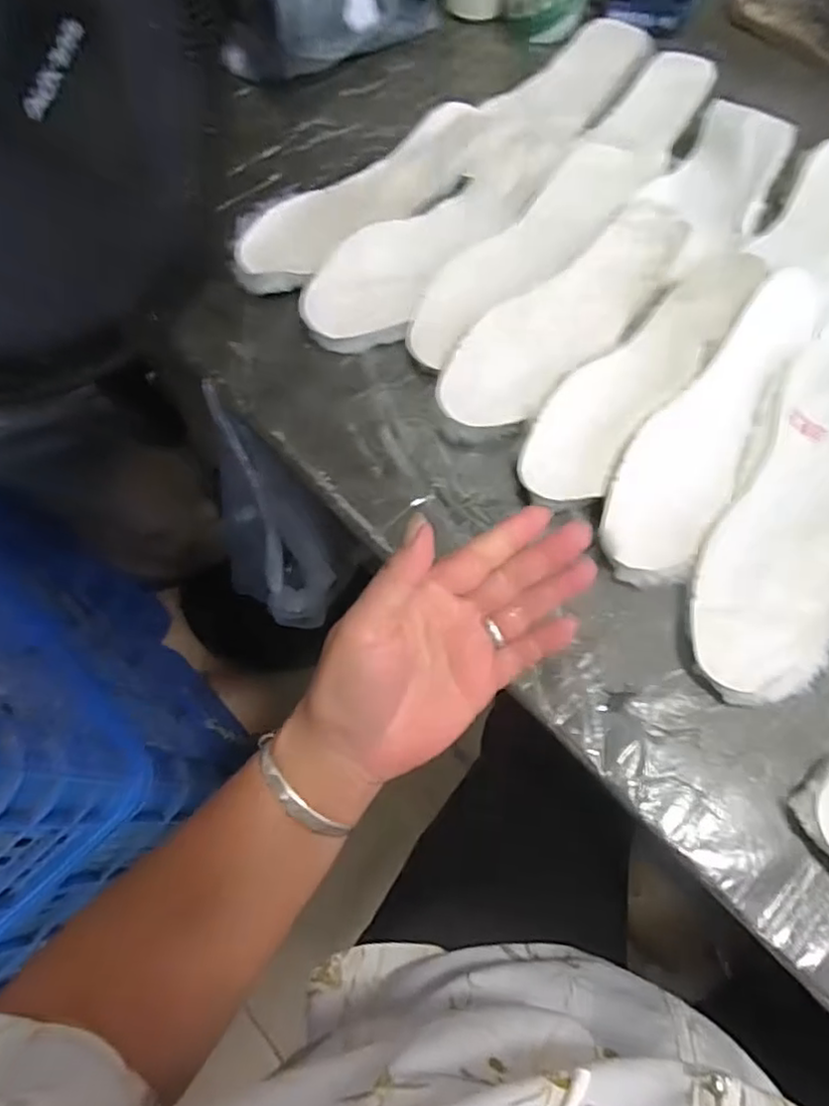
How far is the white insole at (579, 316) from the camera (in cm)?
53.3
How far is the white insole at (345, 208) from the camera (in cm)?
60.5
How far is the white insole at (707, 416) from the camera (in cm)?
48.3
